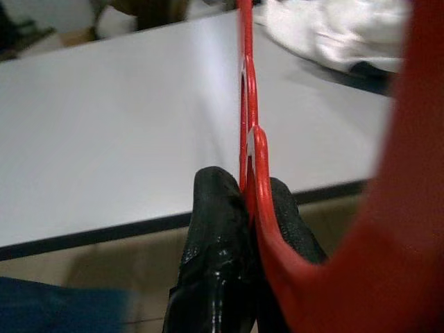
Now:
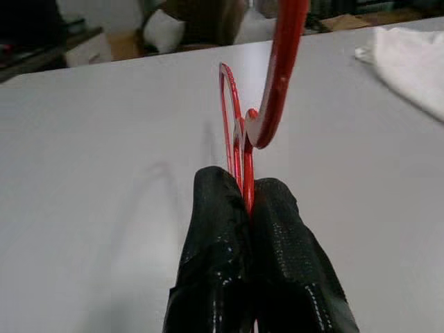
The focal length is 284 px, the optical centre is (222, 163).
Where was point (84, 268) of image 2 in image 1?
[52, 148]
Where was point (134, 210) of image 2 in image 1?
[83, 122]
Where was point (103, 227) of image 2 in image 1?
[62, 132]
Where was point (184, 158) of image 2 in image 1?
[119, 94]
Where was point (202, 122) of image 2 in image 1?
[133, 75]
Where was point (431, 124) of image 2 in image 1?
[286, 56]
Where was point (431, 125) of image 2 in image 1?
[285, 57]
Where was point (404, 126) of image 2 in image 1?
[269, 60]
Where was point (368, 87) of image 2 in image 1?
[257, 41]
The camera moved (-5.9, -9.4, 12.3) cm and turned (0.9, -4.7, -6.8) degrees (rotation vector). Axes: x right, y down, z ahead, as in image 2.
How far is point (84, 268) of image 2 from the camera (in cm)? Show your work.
Match in image 1: (52, 148)
Lens distortion: small
With the camera's turn undone = (52, 148) rotated by (-0.9, 4.7, 6.8) degrees = (85, 135)
Shift in y = 135 - 268 = -133 px
Pixels from centre = 135 - 163 = -28 px
Depth = (focal length × move down - pixels from centre × move ahead) / shift = (284 × (-9.4) - (-28) × 12.3) / (-133) = (-2669.6 - (-344.4)) / (-133) = -2325.2 / (-133) = 17.5 cm
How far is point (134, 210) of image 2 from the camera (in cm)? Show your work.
Match in image 1: (83, 122)
Lens distortion: small
With the camera's turn undone = (83, 122) rotated by (-0.9, 4.7, 6.8) degrees = (116, 114)
Shift in y = 114 - 210 = -96 px
Pixels from centre = 114 - 163 = -49 px
Depth = (focal length × move down - pixels from centre × move ahead) / shift = (284 × (-9.4) - (-49) × 12.3) / (-96) = (-2669.6 - (-602.7)) / (-96) = -2066.9 / (-96) = 21.5 cm
